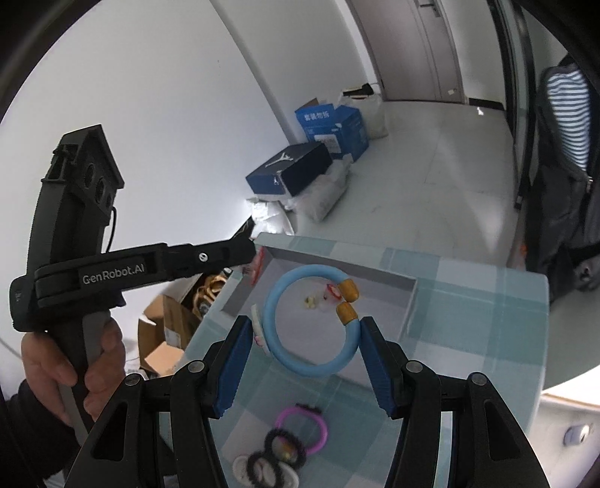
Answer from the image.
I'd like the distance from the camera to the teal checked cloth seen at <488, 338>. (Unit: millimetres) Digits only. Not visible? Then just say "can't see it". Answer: 167
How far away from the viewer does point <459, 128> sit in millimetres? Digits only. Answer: 1138
